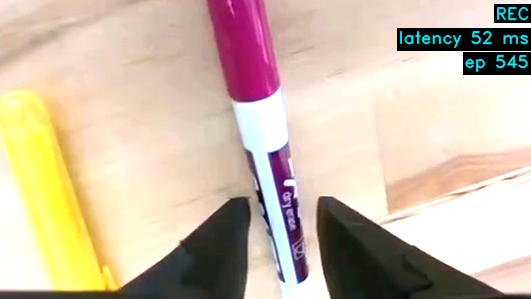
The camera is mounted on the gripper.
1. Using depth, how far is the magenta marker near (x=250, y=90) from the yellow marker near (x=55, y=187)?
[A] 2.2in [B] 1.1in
[A] 2.2in
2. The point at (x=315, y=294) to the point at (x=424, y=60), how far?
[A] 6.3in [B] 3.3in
[B] 3.3in
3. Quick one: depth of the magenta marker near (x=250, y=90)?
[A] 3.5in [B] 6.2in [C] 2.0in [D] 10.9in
[A] 3.5in
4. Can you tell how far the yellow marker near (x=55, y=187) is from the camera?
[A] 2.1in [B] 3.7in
[B] 3.7in
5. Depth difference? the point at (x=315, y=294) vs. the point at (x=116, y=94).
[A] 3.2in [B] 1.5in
[B] 1.5in
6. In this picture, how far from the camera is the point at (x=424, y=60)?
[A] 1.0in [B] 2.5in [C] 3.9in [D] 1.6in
[C] 3.9in
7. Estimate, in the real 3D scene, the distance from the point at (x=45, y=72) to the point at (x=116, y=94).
0.6in
